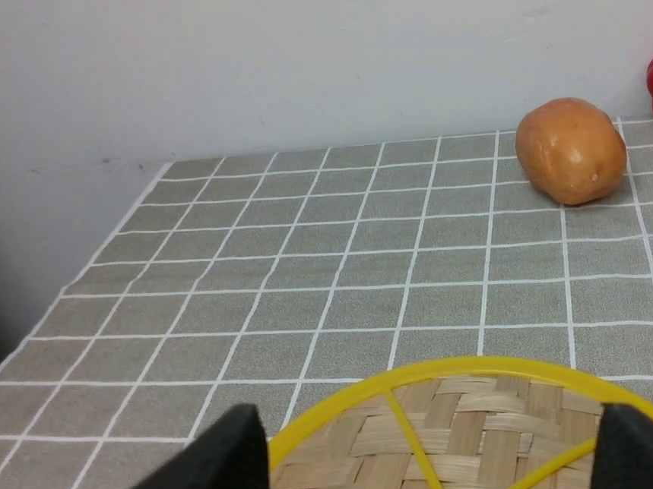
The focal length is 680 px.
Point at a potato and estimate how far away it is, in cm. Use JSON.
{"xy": [569, 145], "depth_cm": 44.5}
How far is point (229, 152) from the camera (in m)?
0.645
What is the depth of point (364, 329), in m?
0.405
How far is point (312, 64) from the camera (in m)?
0.580
